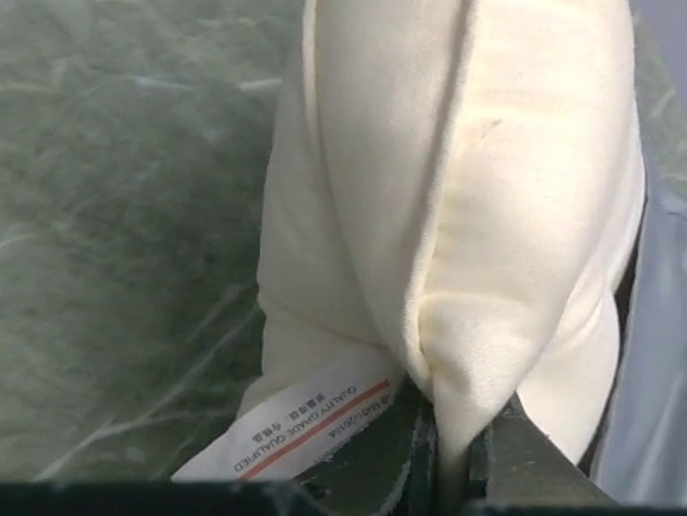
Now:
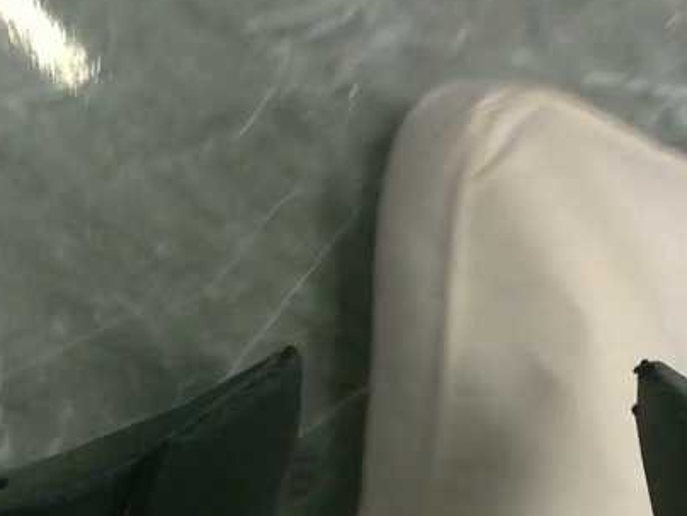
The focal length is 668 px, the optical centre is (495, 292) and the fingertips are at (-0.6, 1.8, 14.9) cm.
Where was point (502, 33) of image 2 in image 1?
[117, 57]
